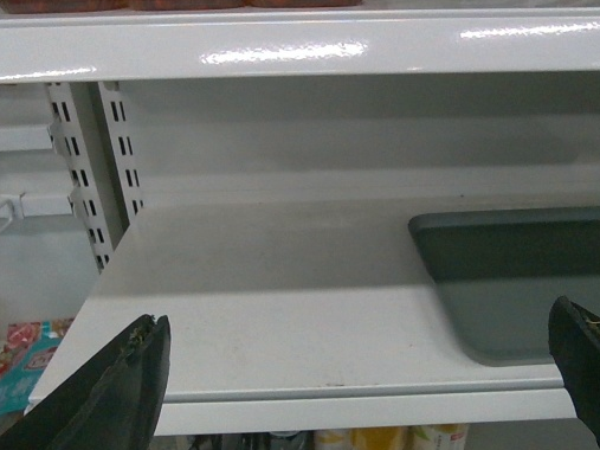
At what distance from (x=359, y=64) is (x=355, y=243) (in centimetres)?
35.9

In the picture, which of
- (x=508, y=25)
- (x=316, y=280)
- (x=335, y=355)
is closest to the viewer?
(x=508, y=25)

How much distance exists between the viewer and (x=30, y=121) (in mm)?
615

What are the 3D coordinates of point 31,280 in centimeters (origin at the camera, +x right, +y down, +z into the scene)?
(-40.5, 8.3, 73.3)

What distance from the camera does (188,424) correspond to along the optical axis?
1.350 feet

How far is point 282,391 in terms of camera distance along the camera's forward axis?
1.365 feet

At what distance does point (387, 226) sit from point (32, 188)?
0.485 meters

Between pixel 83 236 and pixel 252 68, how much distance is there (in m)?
0.531

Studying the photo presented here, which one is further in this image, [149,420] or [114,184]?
[114,184]

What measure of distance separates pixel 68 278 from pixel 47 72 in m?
0.541

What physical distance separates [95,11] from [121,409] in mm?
289

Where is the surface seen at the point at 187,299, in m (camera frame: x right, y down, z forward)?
(-0.123, 0.082, 0.533)

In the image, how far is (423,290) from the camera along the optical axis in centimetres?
52.4

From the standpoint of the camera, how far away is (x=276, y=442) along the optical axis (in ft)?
1.965

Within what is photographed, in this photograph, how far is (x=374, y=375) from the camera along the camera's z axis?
0.425 meters

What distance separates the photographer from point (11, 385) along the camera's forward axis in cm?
69.6

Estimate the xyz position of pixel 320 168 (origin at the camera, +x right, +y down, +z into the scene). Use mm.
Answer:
(29, -80, 679)

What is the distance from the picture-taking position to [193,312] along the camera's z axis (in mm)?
511

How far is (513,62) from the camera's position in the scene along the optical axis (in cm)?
27.3

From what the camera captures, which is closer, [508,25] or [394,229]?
[508,25]

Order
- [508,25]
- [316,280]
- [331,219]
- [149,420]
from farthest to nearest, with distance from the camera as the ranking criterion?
[331,219], [316,280], [508,25], [149,420]

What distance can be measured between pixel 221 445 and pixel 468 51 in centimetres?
56.9

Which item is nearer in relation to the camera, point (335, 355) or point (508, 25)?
point (508, 25)
